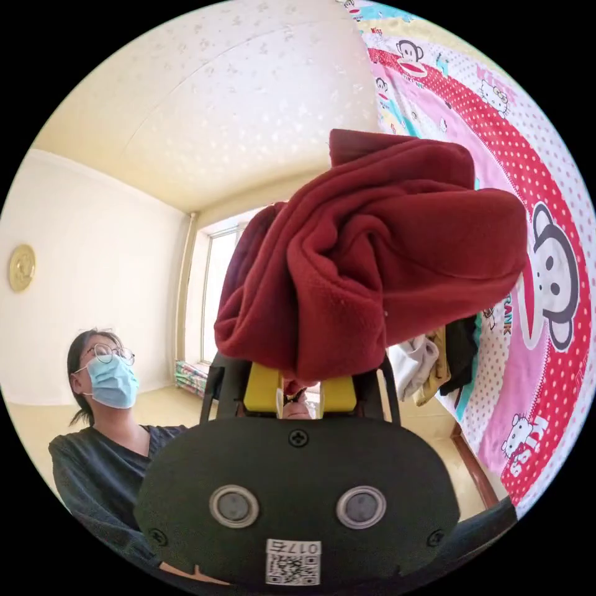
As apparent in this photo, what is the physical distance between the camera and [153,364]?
1592mm

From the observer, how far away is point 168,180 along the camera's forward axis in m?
1.215

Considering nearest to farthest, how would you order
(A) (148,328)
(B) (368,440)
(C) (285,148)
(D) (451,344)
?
(B) (368,440), (D) (451,344), (C) (285,148), (A) (148,328)

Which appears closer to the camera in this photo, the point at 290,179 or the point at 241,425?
the point at 241,425

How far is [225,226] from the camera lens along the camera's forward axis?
72.13 inches

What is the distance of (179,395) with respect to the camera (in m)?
1.556

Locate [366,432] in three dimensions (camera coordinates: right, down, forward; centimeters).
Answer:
(2.2, 4.1, 4.4)

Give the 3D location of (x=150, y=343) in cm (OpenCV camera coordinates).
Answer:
(-174.0, 46.7, 158.3)

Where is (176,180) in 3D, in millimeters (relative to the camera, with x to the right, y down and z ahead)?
(-1246, -1260, 1239)

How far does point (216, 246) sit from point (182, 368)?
1543 mm

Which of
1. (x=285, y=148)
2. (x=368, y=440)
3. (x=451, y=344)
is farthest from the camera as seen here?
(x=285, y=148)

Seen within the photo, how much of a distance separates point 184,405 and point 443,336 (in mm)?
2112

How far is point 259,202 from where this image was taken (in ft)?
4.876

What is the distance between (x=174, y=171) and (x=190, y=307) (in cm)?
150.3

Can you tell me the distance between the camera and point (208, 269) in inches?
81.00

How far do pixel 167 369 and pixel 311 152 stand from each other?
2.787 m

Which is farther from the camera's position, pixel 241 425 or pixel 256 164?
pixel 256 164

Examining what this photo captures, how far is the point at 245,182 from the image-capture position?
1.428 m

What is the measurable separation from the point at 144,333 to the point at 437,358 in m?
2.414

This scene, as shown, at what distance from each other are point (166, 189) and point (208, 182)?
1.802 ft

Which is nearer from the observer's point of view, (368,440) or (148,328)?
(368,440)

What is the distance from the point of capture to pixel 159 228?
1579mm

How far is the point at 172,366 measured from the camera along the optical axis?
178.3 centimetres
